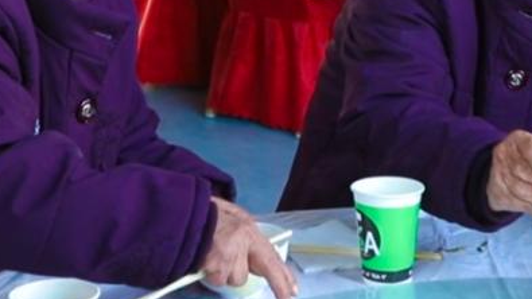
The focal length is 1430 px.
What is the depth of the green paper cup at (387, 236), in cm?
151.0
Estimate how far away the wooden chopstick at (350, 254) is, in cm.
159.7
